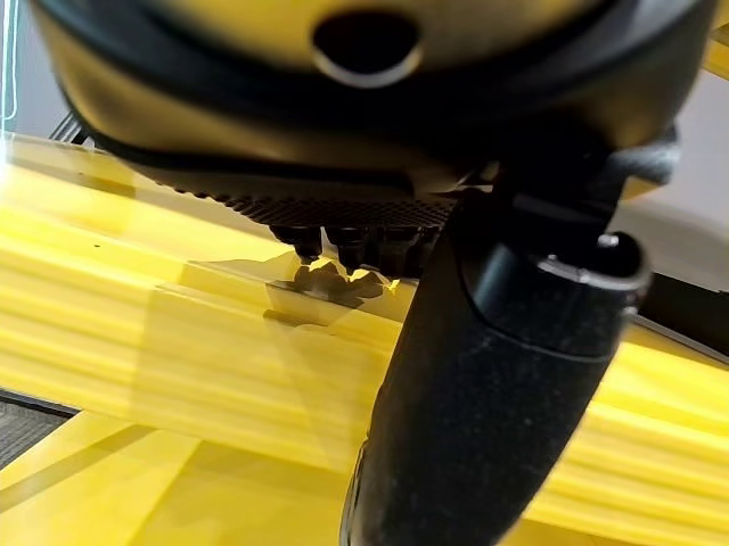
Please verify whether the lens is less than 0.02 meters from the point at 645,26.
A) Yes
B) No
B
Tell me the distance from the viewpoint to the point at 240,391.
A) 0.06 meters
B) 0.03 meters
C) 0.02 meters
D) 0.11 meters
D
Compute the depth of the point at 394,484 in camera coordinates.
A) 0.08 meters
B) 0.42 meters
C) 0.24 meters
D) 0.14 meters
A
what is distance between the point at 394,484 and the point at 238,195
A) 0.03 meters
B) 0.07 meters
C) 0.05 meters
B
Find the distance between the point at 238,195 and the camera.
A) 0.07 meters
B) 0.11 meters
A
What distance separates the point at 419,339 from the camera?
A) 0.35 meters
B) 0.12 meters
C) 0.20 meters
D) 0.07 meters
D
